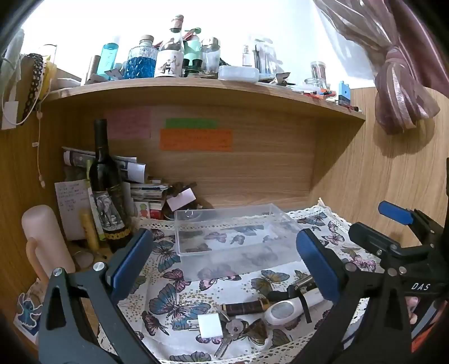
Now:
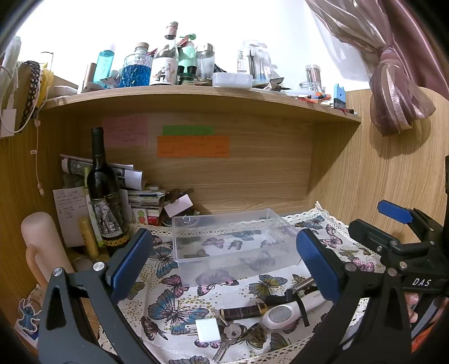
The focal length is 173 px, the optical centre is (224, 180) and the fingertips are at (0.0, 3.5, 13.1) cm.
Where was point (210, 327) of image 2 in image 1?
[212, 323]
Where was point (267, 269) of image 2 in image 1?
[269, 264]
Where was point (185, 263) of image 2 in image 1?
[187, 257]
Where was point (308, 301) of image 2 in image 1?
[310, 298]
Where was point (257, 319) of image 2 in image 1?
[259, 314]
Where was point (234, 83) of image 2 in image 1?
[240, 76]
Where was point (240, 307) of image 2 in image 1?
[242, 302]
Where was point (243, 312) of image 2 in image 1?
[245, 307]
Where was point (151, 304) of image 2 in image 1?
[152, 299]
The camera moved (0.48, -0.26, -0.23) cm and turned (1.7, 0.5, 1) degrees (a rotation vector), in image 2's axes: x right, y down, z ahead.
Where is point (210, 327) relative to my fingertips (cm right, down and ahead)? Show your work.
Match in image 1: (212, 323)
Lens distortion: too large to triangulate
Estimated depth ≈ 15.9 cm
Right of the camera ≈ -1.8 cm
Down from the camera ≈ 18.8 cm
From the fingertips = (right, down, depth) - fingertips = (-1.8, 18.8, 15.9) - (0.0, 3.5, 13.1) = (-1.8, 15.3, 2.8) cm
Would the fingertips close on that exact spot? no
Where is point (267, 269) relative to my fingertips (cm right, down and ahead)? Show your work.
Match in image 1: (269, 264)
Lens distortion: too large to triangulate
Estimated depth ≈ 30.6 cm
Right of the camera ≈ 8.6 cm
Down from the camera ≈ 17.9 cm
From the fingertips = (right, down, depth) - fingertips = (8.6, 17.9, 30.6) - (0.0, 3.5, 13.1) = (8.6, 14.4, 17.5) cm
Would the fingertips close on that exact spot? no
